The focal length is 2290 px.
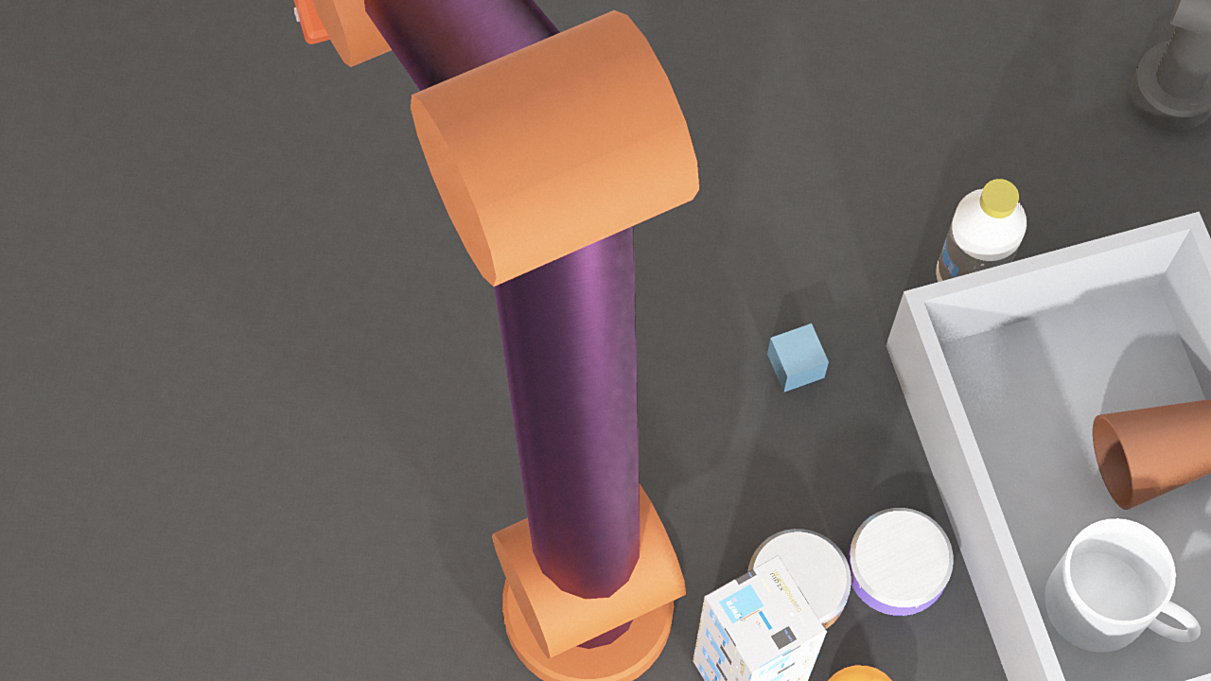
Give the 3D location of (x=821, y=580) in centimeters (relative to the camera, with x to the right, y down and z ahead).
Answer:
(17.7, 19.6, 187.0)

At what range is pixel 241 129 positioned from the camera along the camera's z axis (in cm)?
205.8

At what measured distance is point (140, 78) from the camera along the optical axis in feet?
6.811

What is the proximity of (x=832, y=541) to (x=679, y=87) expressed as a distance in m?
0.456

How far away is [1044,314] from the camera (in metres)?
1.991

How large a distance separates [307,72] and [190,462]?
384 mm

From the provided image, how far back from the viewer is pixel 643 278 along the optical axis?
6.583ft

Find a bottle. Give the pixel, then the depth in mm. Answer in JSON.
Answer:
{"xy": [983, 231], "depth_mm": 1885}

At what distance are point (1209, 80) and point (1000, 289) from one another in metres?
0.320

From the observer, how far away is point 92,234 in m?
2.018

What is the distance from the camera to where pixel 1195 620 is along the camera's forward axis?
181.9 cm

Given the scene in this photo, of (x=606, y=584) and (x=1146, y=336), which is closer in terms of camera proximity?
(x=606, y=584)

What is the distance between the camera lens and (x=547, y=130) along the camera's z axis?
113.4cm

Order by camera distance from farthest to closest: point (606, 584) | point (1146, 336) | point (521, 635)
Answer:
1. point (1146, 336)
2. point (521, 635)
3. point (606, 584)

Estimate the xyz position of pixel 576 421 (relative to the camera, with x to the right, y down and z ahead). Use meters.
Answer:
(-0.018, 0.050, 1.412)

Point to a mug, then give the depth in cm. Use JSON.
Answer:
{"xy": [1114, 588], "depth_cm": 189.8}

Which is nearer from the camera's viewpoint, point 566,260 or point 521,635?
point 566,260

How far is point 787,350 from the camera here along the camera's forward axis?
76.45 inches

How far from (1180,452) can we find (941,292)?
0.235 meters
